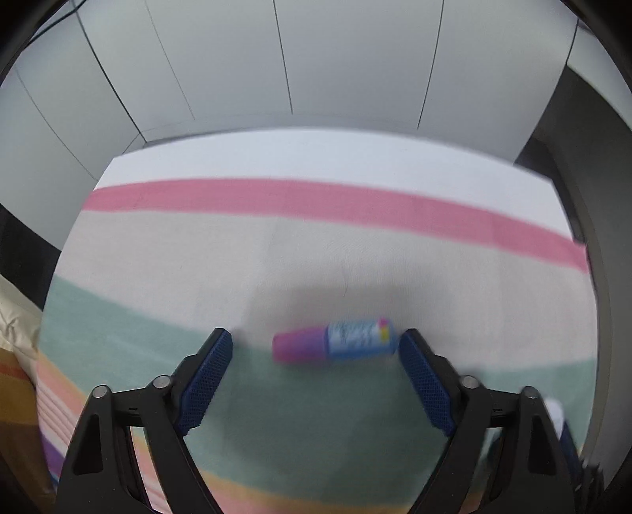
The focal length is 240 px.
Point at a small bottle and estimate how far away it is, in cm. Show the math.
Location: (343, 339)
Edges: (332, 323), (336, 358)
Size in the image = √((336 − 332)² + (358 − 323)²) = 35 px
Real size ≈ 1.6 cm
Distance from the camera = focal length × real size / size in the image = 240 × 1.6 / 35 = 11.0 cm
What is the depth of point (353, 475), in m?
0.091
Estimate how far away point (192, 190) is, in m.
0.170
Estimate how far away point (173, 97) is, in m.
0.726
